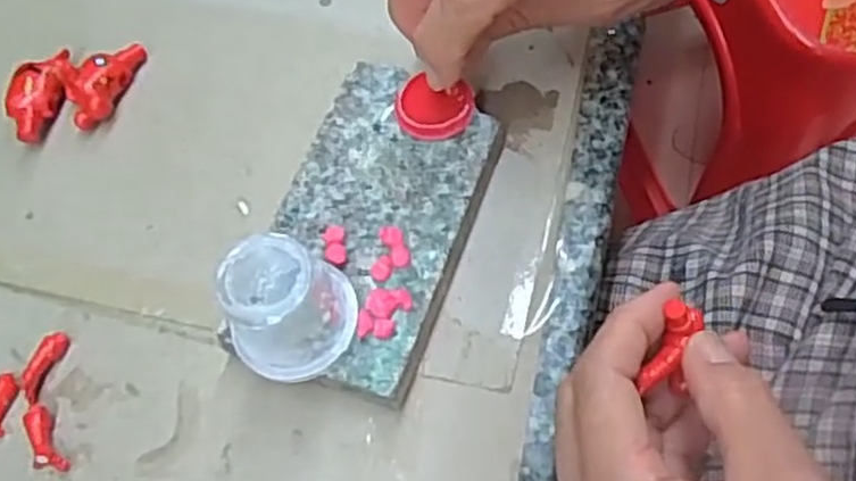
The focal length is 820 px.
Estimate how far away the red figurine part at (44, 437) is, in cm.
25.7
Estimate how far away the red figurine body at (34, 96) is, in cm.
30.5
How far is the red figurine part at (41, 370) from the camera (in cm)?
26.7
